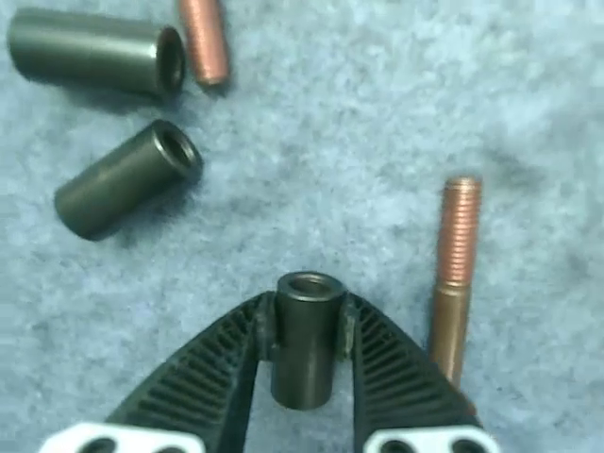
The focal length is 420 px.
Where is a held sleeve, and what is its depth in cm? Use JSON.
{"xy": [305, 354], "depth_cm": 11.2}
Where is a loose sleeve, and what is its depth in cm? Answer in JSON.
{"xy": [126, 180], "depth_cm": 10.2}
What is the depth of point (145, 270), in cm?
12.5
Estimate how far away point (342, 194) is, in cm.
11.3
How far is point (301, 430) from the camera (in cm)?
13.9
